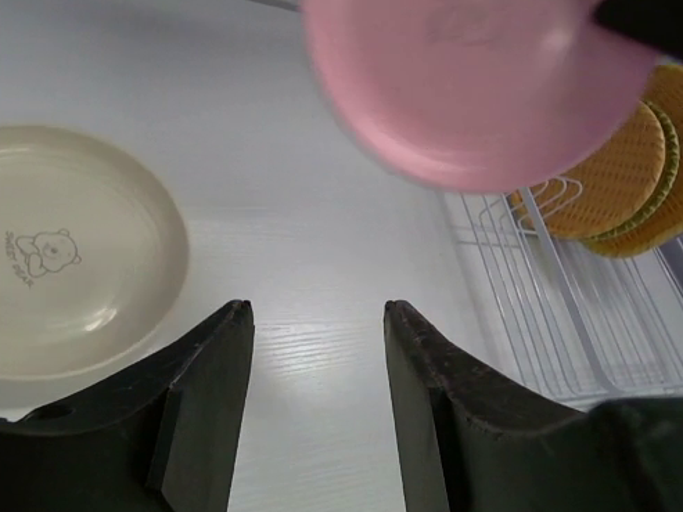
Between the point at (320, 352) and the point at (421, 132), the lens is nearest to the point at (421, 132).
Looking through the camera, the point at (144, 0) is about 0.557 m away.
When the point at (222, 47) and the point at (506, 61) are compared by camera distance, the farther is the point at (222, 47).
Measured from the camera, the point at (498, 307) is 0.575 m away.
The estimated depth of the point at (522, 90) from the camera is 0.305 m.
